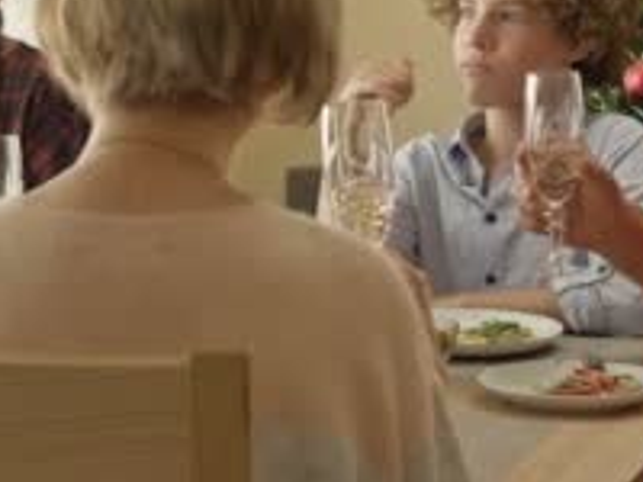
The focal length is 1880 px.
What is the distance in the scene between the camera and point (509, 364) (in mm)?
2126

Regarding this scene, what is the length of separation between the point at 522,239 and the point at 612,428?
100 centimetres

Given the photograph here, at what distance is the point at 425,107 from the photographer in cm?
501

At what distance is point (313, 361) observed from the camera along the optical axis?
1.23 m

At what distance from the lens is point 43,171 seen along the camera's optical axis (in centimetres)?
333

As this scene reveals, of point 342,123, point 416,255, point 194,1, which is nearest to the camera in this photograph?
point 194,1

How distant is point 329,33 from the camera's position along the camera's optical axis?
136 centimetres

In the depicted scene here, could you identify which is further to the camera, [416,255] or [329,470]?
[416,255]

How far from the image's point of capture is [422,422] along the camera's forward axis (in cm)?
131

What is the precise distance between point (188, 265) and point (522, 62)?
171 centimetres

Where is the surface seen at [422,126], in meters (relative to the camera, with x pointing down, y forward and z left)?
(-0.30, 5.02, -0.27)

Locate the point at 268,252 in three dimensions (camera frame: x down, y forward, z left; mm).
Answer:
(7, 1231, 35)

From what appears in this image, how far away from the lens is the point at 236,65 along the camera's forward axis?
4.25 ft

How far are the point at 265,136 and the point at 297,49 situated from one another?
3788 mm

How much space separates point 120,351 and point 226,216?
0.12 meters

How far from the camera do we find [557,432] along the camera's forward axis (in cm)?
182

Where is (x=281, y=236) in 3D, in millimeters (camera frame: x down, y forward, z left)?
(-3, 1245, 27)

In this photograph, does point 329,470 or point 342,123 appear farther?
point 342,123

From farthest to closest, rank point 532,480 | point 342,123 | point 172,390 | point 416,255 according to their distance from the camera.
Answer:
point 416,255 → point 342,123 → point 532,480 → point 172,390

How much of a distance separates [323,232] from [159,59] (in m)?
0.16

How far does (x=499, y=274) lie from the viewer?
2849 mm

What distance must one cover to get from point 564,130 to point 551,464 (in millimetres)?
498

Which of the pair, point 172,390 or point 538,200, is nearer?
point 172,390
